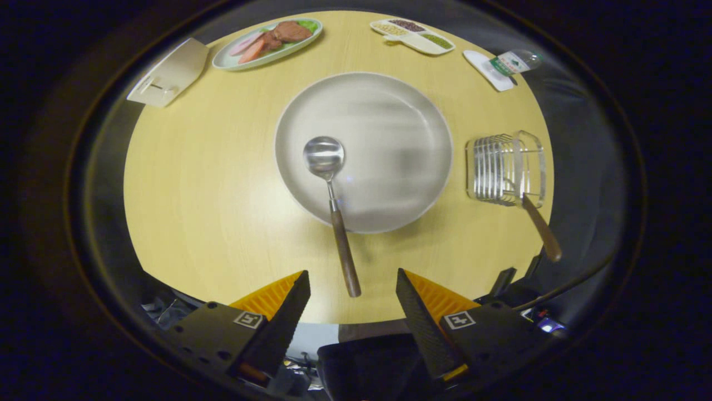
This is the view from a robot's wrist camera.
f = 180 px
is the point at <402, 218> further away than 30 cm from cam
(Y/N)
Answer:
N
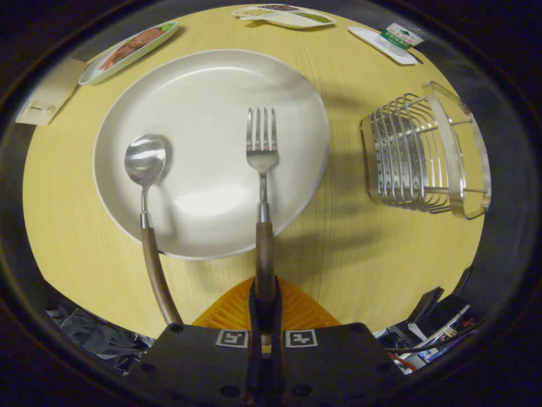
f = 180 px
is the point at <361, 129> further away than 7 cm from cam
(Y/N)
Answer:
Y
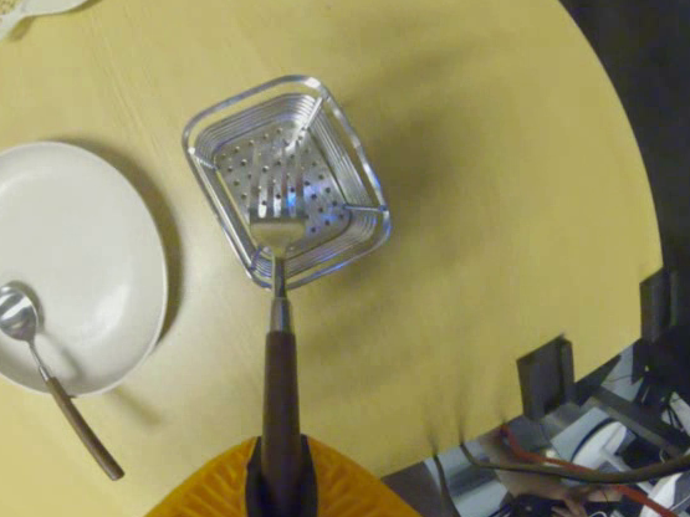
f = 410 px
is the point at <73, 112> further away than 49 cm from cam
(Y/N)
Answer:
N
